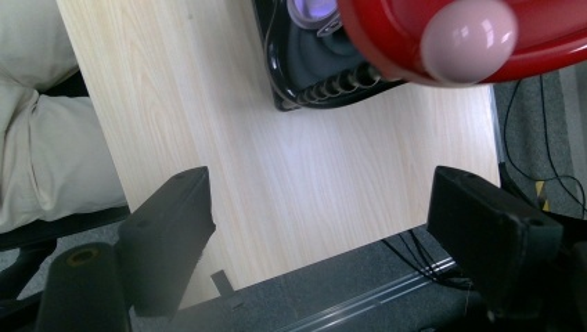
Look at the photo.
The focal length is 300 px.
How far is the spot at <219, 103> from me, looking through this camera in mm? Format: JSON
Answer:
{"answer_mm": 419}
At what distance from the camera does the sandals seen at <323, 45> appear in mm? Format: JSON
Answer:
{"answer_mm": null}
Point to the pink ball. Format: JSON
Answer:
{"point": [468, 40]}
How far away does the spot at <540, 20> sit from the point where this was shot in mm? Format: JSON
Answer:
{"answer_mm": 131}
